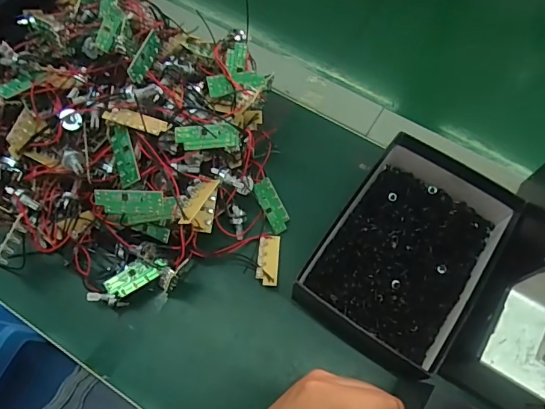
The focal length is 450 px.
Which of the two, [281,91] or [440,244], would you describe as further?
[281,91]

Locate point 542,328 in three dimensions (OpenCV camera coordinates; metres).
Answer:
(0.167, 0.077, 0.275)

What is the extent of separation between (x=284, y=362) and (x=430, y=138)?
0.25m

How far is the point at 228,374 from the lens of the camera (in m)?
0.34

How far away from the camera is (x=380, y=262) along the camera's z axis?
0.36 m

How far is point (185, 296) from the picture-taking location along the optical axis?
0.36 m

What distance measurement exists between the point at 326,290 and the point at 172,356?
129 millimetres

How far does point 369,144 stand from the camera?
0.43 meters

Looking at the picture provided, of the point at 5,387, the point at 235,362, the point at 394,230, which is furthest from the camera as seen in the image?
the point at 5,387

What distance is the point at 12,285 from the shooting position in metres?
0.37

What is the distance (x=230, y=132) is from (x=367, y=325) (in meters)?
0.18

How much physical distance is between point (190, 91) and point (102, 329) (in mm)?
201

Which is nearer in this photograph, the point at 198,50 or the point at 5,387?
the point at 198,50

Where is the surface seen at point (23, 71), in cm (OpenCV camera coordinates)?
(-20.3, -10.9, 36.3)

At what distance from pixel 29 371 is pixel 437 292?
96.5 centimetres

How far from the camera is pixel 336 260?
356 millimetres

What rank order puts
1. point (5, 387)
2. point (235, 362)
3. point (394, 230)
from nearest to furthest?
1. point (235, 362)
2. point (394, 230)
3. point (5, 387)

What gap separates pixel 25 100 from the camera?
0.36 m

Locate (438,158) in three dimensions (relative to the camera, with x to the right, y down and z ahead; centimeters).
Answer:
(13.6, -3.8, 36.5)

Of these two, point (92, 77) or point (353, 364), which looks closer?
point (353, 364)

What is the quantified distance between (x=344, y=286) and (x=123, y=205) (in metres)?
0.18

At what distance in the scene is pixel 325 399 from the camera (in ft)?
0.82

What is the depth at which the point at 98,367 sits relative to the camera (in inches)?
13.42
